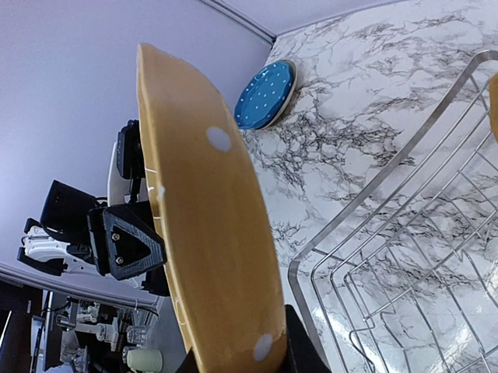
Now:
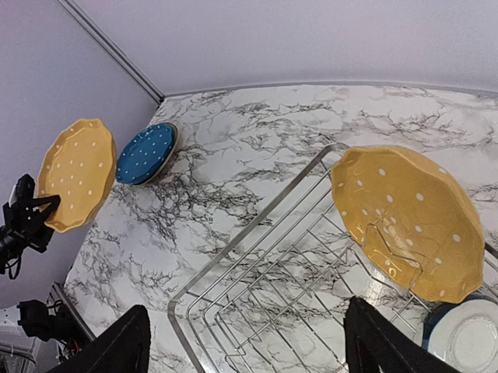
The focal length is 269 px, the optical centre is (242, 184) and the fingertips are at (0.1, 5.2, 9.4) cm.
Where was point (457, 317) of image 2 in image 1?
out of view
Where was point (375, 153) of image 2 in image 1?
out of view
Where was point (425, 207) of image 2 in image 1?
out of view
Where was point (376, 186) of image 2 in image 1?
out of view
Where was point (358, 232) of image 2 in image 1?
out of view
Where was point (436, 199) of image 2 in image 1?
out of view
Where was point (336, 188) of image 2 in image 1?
[495, 111]
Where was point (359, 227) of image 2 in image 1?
out of view
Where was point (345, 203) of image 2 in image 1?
out of view
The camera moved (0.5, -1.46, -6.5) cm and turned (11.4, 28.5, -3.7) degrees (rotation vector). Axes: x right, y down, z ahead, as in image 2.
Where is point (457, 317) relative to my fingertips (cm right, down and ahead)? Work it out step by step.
In image 1: out of view, so can't triangulate
Depth ≈ 17.6 cm
Right of the camera ≈ 20.5 cm
Down from the camera ≈ 12.7 cm
Offset = (right, down, depth) - fingertips = (20.5, 12.7, 17.6) - (0.1, 5.2, 9.4) = (20.4, 7.5, 8.2) cm
Is that point where the fingertips would close? no
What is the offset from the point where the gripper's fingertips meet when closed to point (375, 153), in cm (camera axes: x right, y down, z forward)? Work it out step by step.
In image 1: out of view, so can't triangulate
Depth ≈ 21.4 cm
Right of the camera ≈ 11.6 cm
Down from the camera ≈ -2.7 cm
Offset = (right, down, depth) - fingertips = (11.6, -2.7, 21.4) - (0.1, 5.2, 9.4) = (11.5, -7.9, 12.0) cm
Is that point where the fingertips would close? no
